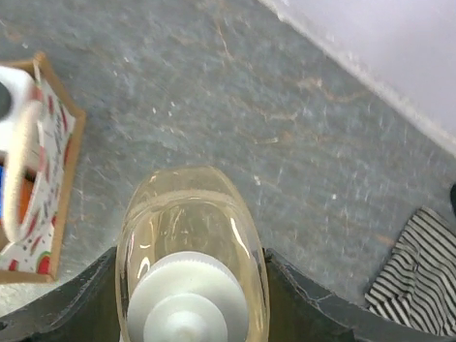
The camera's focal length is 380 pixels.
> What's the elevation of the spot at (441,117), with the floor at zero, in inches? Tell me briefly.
It's 0.8 inches up.
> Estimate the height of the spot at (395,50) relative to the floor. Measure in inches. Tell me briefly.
It's 2.2 inches up.
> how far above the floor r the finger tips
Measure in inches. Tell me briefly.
The drop is 13.3 inches.
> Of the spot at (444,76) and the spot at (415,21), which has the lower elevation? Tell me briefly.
The spot at (444,76) is lower.
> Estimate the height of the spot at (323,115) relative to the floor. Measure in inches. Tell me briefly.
Its height is 0.0 inches.
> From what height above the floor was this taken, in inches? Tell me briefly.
It's 19.2 inches up.
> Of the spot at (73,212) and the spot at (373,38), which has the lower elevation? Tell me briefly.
The spot at (73,212) is lower.
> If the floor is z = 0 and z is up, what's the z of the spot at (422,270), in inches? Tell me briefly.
It's 0.8 inches up.
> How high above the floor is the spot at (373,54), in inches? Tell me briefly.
It's 1.2 inches up.
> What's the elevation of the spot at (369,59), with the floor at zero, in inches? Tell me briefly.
Its height is 0.8 inches.
